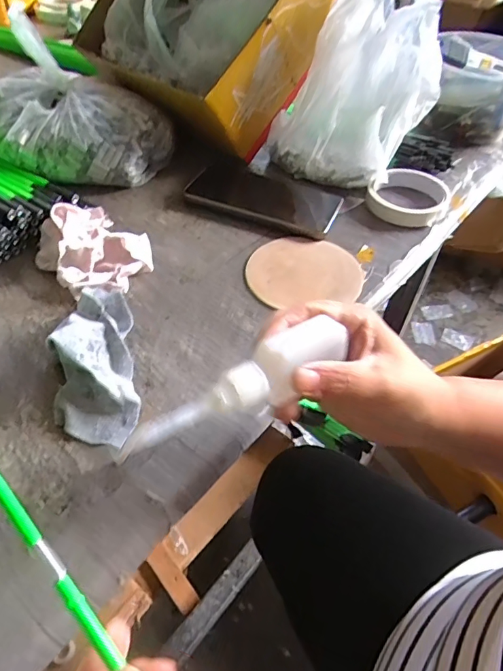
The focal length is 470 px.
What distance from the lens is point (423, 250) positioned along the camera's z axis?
46.1 centimetres

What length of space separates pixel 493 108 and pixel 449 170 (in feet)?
0.31

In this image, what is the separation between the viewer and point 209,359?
0.37 meters

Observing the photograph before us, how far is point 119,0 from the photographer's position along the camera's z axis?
0.51 metres

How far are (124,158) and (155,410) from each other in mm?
291

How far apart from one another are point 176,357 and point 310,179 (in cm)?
28.8

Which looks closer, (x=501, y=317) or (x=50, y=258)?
(x=50, y=258)

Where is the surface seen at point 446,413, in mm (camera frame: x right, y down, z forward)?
(116, 47, 277)

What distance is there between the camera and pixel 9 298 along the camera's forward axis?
40.5cm

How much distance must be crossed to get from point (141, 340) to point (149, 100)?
321 millimetres

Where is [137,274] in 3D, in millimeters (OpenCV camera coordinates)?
(-104, -55, 431)

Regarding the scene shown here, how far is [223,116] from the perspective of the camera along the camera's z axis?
48.9 centimetres

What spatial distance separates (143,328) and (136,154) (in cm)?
22.0

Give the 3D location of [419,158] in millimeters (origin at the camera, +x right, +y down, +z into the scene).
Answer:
(195, -205, 542)

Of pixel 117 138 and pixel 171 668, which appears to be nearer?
pixel 171 668

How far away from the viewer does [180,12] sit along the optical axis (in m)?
0.55

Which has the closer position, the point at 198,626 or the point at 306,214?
the point at 306,214

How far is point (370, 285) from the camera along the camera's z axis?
432 mm

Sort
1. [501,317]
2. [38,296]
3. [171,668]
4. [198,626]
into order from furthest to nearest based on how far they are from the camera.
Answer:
1. [501,317]
2. [198,626]
3. [38,296]
4. [171,668]

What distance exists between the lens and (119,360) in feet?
1.12

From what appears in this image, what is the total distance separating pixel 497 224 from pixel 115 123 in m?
1.14

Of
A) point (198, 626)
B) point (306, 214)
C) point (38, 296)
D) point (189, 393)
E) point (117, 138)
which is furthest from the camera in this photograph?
point (198, 626)

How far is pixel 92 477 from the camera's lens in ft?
0.99
